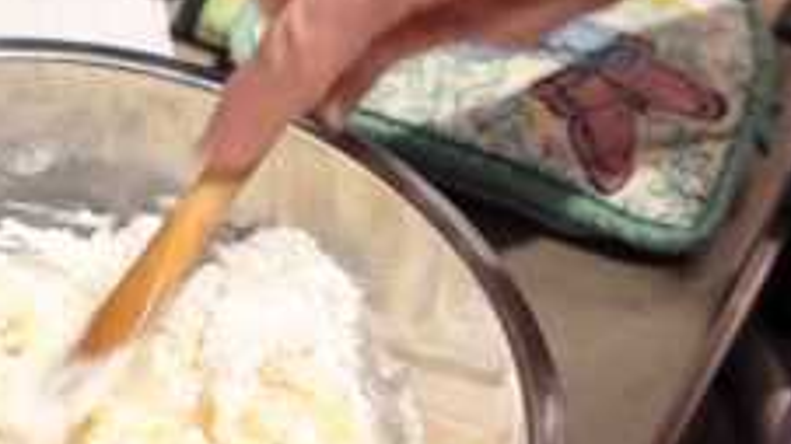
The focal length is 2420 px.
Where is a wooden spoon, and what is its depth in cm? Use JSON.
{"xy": [159, 267], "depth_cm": 78.4}
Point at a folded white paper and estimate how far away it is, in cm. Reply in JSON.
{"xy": [36, 1], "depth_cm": 99.9}
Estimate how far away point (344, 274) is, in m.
0.84
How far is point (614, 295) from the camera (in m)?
0.90
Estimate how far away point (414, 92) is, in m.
0.92
